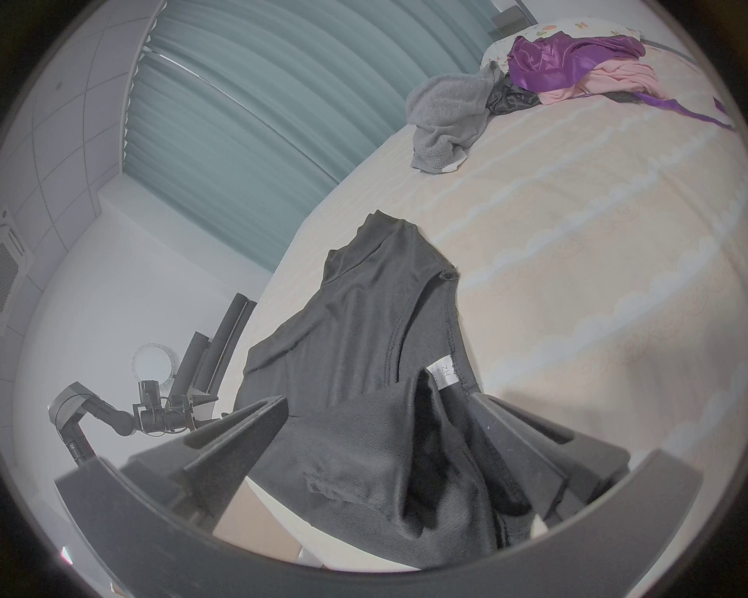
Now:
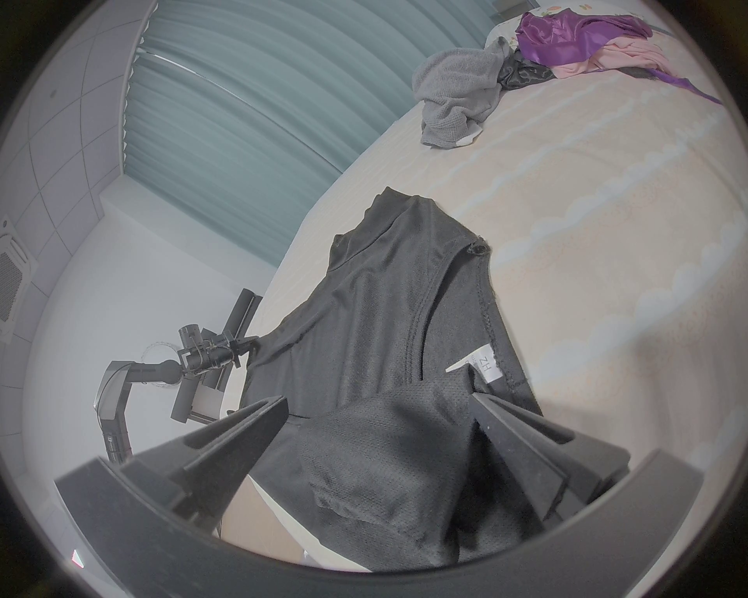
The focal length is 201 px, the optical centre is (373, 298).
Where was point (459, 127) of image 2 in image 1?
[445, 155]
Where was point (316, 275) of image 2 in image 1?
[311, 286]
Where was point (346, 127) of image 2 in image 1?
[343, 138]
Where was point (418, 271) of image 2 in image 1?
[400, 291]
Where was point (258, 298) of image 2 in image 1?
[252, 303]
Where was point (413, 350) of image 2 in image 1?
[392, 358]
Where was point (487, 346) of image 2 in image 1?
[448, 356]
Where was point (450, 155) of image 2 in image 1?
[435, 181]
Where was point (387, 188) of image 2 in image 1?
[378, 211]
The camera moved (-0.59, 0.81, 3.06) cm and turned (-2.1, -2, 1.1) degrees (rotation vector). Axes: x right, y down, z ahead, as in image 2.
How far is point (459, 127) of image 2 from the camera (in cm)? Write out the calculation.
Same point in image 1: (445, 155)
Lens distortion: too large to triangulate
Estimated depth ≈ 20.9 cm
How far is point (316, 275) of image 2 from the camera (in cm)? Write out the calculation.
Same point in image 1: (311, 286)
Lens distortion: small
Without the rotation = (311, 286) rotated by (2.1, 2, -1.1) degrees = (318, 280)
Parallax in y = 280 − 275 = 5 px, too small to triangulate
Estimated depth ≈ 41.4 cm
